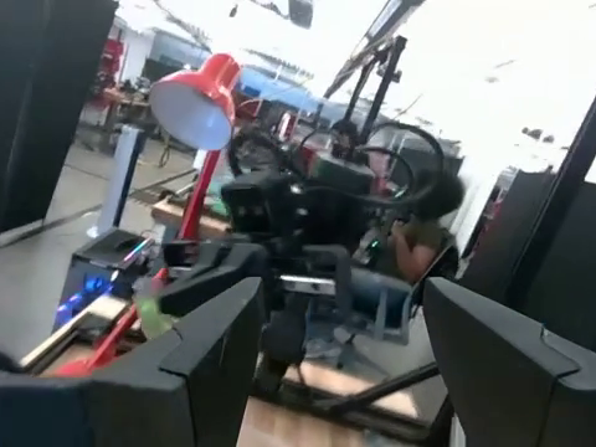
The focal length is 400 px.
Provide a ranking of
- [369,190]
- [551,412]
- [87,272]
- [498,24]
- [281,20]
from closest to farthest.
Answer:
[551,412] → [369,190] → [87,272] → [498,24] → [281,20]

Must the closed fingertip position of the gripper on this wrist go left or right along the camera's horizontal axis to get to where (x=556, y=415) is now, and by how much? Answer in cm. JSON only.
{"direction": "right", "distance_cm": 2.4}

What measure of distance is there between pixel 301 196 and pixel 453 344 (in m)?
0.251

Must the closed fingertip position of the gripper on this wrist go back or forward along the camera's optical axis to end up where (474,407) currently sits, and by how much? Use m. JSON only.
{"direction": "back", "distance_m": 0.029}

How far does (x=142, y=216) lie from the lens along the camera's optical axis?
138.04 inches

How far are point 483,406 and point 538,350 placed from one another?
20 millimetres

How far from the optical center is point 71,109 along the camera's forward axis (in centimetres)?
306.0

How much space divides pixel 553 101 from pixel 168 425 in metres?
4.608

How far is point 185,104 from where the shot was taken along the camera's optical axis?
0.558m

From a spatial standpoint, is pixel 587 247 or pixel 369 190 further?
pixel 587 247

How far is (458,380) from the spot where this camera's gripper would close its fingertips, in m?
0.034

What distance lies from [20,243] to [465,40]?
4.337 m

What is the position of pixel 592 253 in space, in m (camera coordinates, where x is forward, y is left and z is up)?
(0.632, -0.482, -0.050)

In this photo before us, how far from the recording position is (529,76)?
3.971 meters

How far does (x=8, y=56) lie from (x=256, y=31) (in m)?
2.715

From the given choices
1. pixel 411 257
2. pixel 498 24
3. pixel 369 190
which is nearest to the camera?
pixel 369 190

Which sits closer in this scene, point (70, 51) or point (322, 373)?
point (322, 373)

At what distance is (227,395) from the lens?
0.249 feet

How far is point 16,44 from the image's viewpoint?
8.494 feet

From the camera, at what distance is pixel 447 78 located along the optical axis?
14.130 feet

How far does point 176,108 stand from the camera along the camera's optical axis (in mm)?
567

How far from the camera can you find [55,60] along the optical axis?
276.9cm

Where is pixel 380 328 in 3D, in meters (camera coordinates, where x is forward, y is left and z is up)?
(2.086, -0.434, -0.550)

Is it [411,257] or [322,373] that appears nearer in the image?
[322,373]

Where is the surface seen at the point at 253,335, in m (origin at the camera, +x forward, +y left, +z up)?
(0.093, 0.010, -0.026)

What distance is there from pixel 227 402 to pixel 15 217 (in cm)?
340.0

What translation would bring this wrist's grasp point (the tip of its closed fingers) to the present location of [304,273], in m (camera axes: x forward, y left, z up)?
(0.190, 0.009, -0.017)
